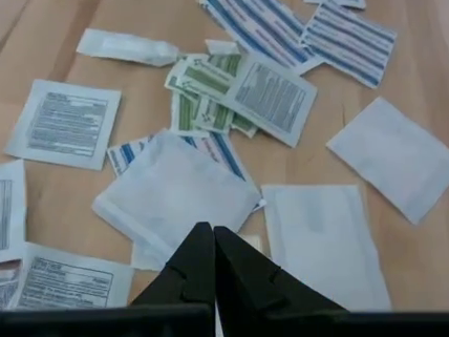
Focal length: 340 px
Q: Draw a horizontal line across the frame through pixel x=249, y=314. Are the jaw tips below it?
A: no
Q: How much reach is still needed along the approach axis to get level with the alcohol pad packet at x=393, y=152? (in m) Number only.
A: 0.094
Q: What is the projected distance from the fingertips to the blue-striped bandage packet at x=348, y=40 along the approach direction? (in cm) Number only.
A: 15.5
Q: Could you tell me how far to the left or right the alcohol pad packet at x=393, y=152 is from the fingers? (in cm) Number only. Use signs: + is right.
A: 11.1
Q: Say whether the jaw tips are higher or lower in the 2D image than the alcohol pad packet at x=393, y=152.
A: lower
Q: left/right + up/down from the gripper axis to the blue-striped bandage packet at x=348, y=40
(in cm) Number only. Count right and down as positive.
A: (10.2, -6.7)
